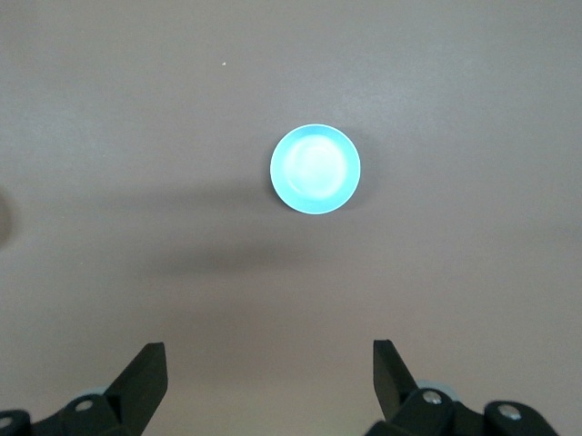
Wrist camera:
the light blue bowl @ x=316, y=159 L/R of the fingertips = right
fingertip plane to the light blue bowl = 350 mm
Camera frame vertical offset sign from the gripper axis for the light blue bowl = up
